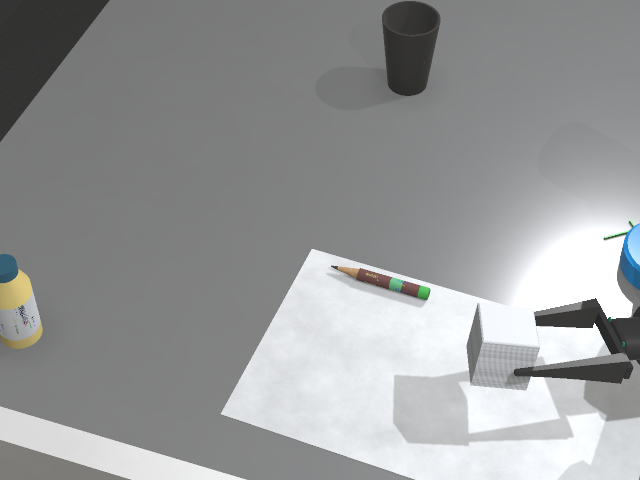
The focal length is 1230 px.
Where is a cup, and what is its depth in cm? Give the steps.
Location: (409, 49)
Edges: (385, 48), (434, 48)
Apparent span = 434 − 385 = 49 px
True span ≈ 6.4 cm
Depth = focal length × true span ÷ apparent span = 1230 × 6.4 ÷ 49 = 160.7 cm
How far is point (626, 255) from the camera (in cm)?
141.9
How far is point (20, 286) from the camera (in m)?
1.314
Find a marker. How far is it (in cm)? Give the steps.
Location: (386, 282)
Edges: (331, 266), (429, 294)
Apparent span = √((429 − 331)² + (294 − 266)²) = 102 px
True span ≈ 12.1 cm
Depth = focal length × true span ÷ apparent span = 1230 × 12.1 ÷ 102 = 145.9 cm
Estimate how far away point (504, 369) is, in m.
1.131
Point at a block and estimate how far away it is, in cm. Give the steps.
Location: (501, 346)
Edges: (499, 387), (506, 306)
Apparent span = √((506 − 499)² + (387 − 306)²) = 81 px
True span ≈ 7.5 cm
Depth = focal length × true span ÷ apparent span = 1230 × 7.5 ÷ 81 = 113.9 cm
